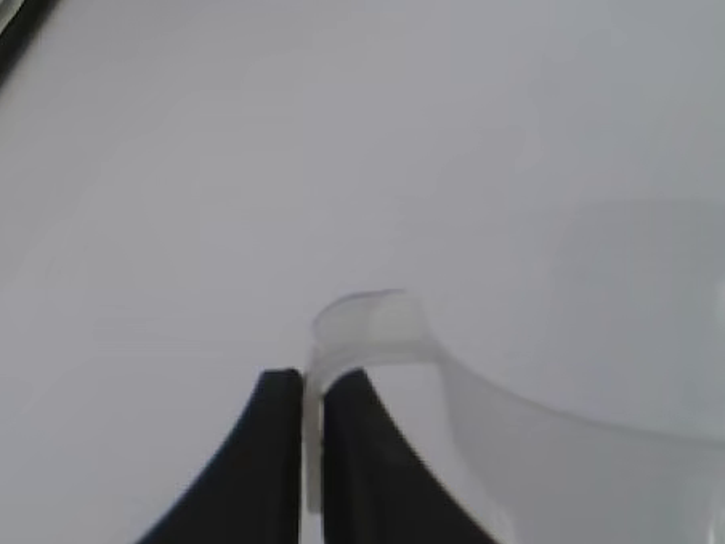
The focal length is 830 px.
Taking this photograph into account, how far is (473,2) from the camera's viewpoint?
584 mm

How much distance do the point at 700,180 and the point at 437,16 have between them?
0.730 ft

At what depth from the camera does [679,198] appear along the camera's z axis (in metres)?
0.470

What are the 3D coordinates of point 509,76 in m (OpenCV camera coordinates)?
(0.096, -0.129, 0.547)

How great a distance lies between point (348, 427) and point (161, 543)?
0.031 meters

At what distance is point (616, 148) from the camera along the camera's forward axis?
498 mm

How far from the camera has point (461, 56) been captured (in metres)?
0.566

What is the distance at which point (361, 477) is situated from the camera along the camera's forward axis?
3.57 inches

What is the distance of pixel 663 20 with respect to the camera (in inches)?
20.32

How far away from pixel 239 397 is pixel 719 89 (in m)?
0.334

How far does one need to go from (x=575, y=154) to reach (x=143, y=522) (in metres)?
0.342

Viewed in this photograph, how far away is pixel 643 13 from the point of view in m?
0.524

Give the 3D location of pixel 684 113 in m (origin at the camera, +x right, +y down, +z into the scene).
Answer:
(0.185, -0.092, 0.489)

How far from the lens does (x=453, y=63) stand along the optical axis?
1.858ft

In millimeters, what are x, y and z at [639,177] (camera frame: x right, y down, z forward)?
(158, -54, 484)

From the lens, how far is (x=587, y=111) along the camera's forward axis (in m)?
0.516

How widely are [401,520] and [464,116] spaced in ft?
1.590
